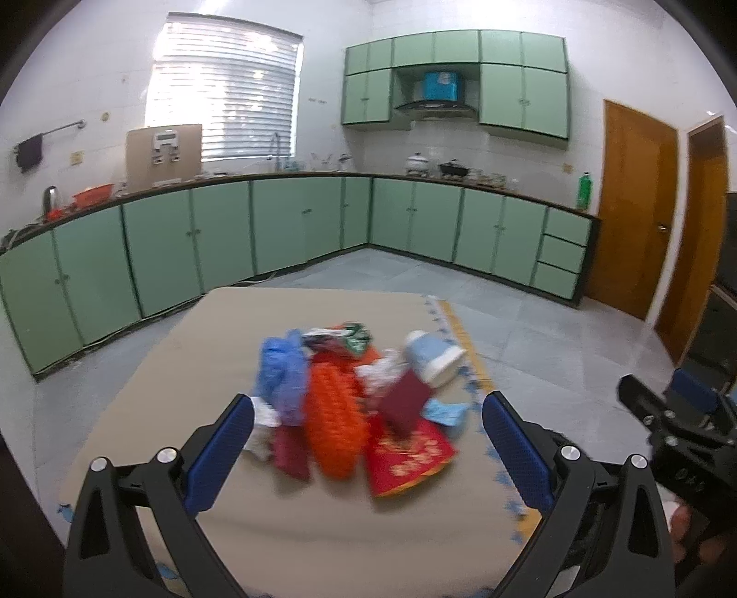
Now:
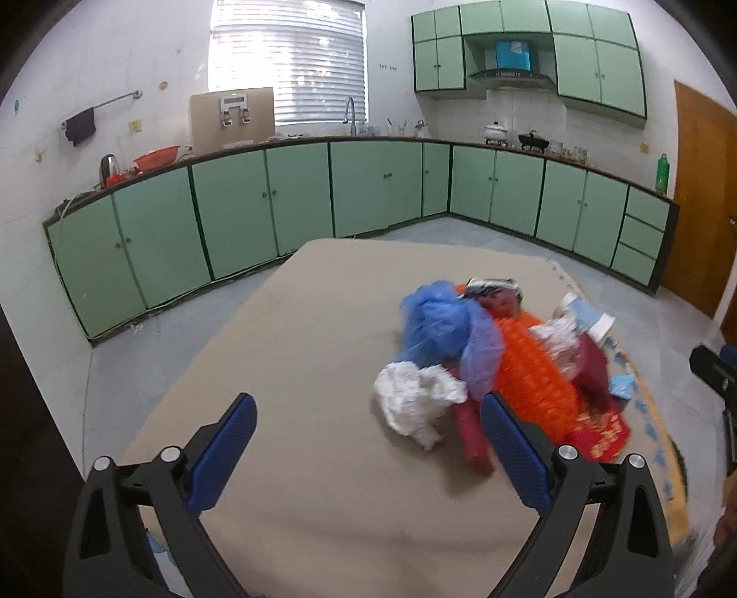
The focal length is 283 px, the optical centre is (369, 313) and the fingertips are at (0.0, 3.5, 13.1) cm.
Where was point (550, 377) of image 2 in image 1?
[342, 410]
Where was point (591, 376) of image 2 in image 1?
[385, 410]
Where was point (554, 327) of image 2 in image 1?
[375, 366]
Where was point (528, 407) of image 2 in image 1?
[323, 434]
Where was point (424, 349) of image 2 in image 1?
[267, 386]
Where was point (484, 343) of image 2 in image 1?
[294, 384]
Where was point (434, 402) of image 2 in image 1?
[257, 427]
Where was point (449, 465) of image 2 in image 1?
[280, 473]
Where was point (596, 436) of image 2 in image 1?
[400, 458]
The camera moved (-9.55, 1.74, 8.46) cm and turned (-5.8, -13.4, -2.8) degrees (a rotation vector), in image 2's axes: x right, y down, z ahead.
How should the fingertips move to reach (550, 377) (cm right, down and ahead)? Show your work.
Same point in image 1: (342, 410)
Lens distortion: too large to triangulate
Depth ≈ 16.3 cm
Right of the camera ≈ 12.6 cm
Down from the camera ≈ 4.4 cm
Offset = (right, down, depth) - fingertips = (12.6, 4.4, 16.3) - (0.0, 3.5, 13.1) = (12.6, 0.9, 3.2) cm
If I closed now, would that point be between the fingertips? no
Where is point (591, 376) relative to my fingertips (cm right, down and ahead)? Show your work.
Same point in image 1: (385, 410)
Lens distortion: too large to triangulate
Depth ≈ 15.4 cm
Right of the camera ≈ 16.1 cm
Down from the camera ≈ 4.5 cm
Offset = (right, down, depth) - fingertips = (16.1, 4.5, 15.4) - (0.0, 3.5, 13.1) = (16.1, 1.0, 2.3) cm
If I closed now, would that point be between the fingertips? no
